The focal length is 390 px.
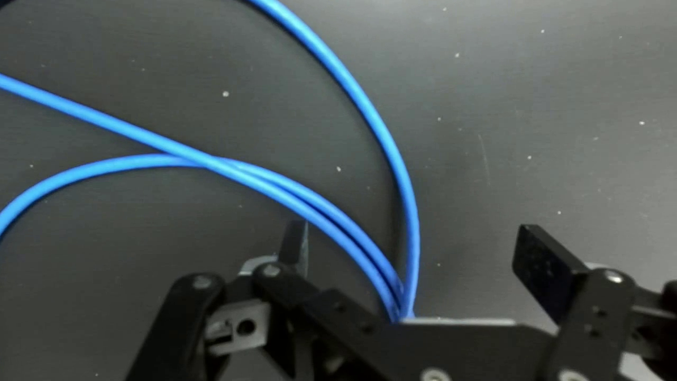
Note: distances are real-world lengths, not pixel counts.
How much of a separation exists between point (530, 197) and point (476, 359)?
11.9 cm

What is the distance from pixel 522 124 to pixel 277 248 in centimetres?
12.7

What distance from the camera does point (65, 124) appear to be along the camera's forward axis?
174mm

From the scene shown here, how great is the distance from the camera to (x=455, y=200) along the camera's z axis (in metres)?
0.182

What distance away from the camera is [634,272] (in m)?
0.193

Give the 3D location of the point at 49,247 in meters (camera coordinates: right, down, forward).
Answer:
(-0.144, 0.027, 0.192)

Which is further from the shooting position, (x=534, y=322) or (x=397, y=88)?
(x=534, y=322)

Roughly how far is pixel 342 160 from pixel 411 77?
0.047 meters

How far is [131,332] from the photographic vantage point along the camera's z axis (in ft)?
0.679

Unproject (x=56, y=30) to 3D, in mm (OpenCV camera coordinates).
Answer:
(-119, -68, 163)

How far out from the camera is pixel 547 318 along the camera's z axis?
0.660 ft

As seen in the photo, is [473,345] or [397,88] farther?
[397,88]

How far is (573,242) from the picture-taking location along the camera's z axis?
188 mm

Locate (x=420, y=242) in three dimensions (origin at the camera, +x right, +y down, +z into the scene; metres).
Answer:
(0.039, 0.024, 0.189)

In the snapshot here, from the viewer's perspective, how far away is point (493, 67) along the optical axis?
0.165 m

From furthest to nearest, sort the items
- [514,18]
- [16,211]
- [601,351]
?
[16,211] → [514,18] → [601,351]

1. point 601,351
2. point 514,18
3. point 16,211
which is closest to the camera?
point 601,351

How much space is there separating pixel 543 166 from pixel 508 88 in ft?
0.131

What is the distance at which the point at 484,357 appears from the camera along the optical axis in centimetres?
8.5

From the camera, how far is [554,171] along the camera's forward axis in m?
0.178

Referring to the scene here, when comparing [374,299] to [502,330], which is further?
[374,299]

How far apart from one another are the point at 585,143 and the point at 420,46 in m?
0.086
